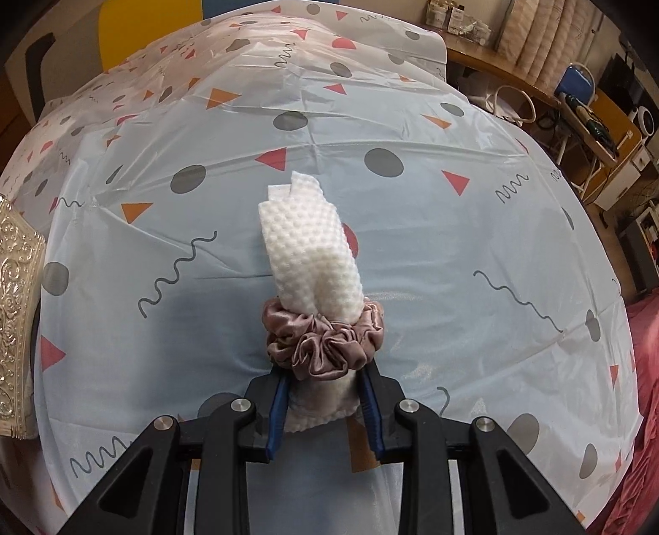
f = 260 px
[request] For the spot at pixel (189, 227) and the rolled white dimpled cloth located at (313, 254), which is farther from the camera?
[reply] I'd go with the spot at pixel (189, 227).
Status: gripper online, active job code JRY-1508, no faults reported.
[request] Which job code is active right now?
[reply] Job code JRY-1508
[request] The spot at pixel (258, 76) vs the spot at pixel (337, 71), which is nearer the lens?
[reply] The spot at pixel (258, 76) is nearer.
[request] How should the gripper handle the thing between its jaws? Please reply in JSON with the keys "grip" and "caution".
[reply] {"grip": "gentle but firm around the bundled middle", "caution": "avoid tugging so the bundle does not come undone"}
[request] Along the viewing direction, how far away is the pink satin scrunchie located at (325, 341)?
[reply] The camera is 94 mm from the pink satin scrunchie located at (325, 341).
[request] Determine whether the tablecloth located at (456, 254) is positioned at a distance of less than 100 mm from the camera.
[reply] no
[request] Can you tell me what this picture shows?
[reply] A black two-jawed gripper holds a rolled white textured cloth tied with a pink satin scrunchie above a table covered in a patterned sheet, with a cluttered room behind.
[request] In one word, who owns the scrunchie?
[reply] Unknown
